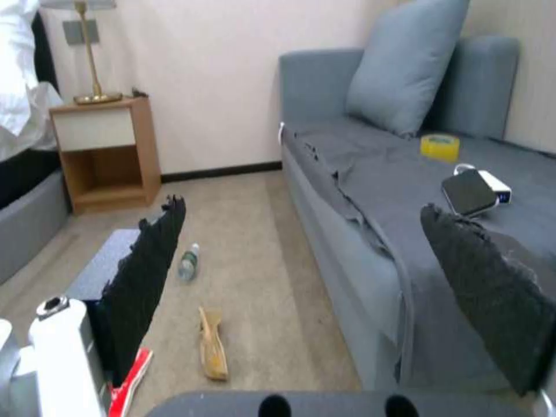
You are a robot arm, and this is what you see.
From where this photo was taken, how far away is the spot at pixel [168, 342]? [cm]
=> Around 82.2 cm
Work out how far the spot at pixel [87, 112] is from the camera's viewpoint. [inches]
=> Around 55.6 in
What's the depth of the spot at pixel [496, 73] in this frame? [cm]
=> Around 103.7 cm
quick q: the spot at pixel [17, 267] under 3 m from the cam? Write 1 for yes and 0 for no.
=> 1
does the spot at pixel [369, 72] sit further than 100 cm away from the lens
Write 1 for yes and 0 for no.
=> 1
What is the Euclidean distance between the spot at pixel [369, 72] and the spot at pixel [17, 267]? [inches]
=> Around 66.7 in
